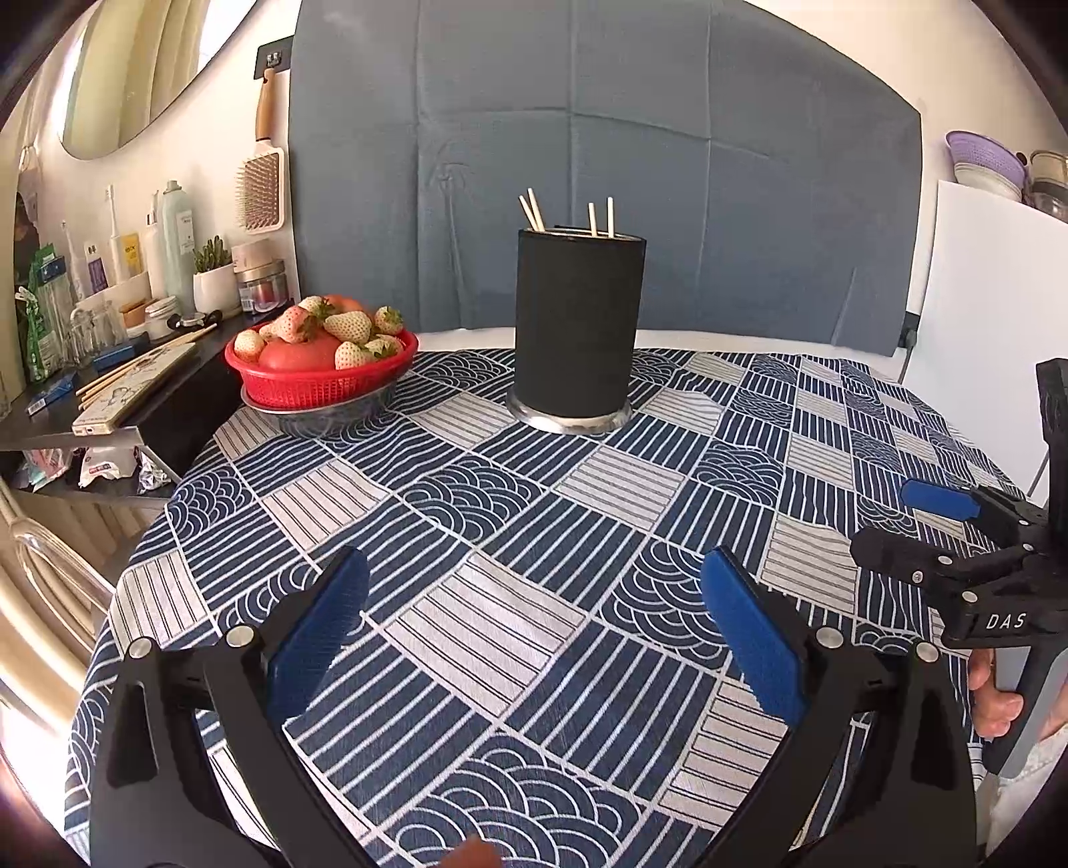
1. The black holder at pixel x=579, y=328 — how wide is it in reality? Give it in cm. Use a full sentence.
To fit around the black holder at pixel x=579, y=328, the fingers should spread 9.8 cm.
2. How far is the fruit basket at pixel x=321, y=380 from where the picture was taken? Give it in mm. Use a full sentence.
Relative to the camera, the fruit basket at pixel x=321, y=380 sits at a depth of 265 mm.
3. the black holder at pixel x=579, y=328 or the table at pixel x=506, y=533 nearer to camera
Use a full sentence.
In the depth comparison of the black holder at pixel x=579, y=328 and the table at pixel x=506, y=533, the closer one is the table.
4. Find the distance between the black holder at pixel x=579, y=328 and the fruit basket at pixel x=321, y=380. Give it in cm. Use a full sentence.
Between the black holder at pixel x=579, y=328 and the fruit basket at pixel x=321, y=380, the distance is 19.5 cm.
